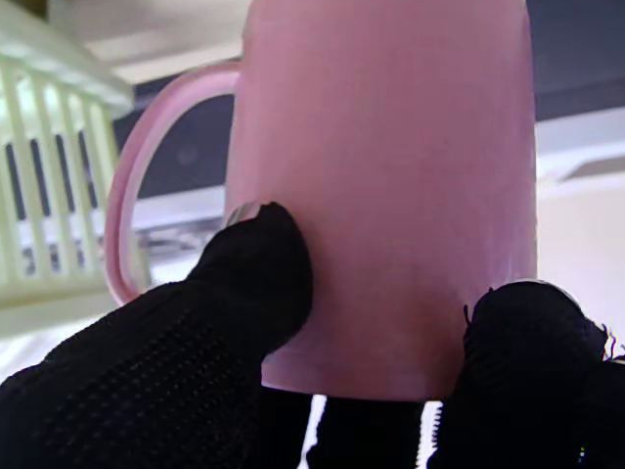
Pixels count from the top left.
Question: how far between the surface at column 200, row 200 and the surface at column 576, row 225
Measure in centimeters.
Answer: about 37.4 cm

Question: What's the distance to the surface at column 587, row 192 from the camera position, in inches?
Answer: about 16.8 in

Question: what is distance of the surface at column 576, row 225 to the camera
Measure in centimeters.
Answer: about 43.0 cm

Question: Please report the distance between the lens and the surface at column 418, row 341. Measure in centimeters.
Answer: about 10.7 cm

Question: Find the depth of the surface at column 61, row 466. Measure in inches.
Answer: about 2.3 in

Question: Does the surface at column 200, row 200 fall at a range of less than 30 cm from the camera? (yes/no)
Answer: no

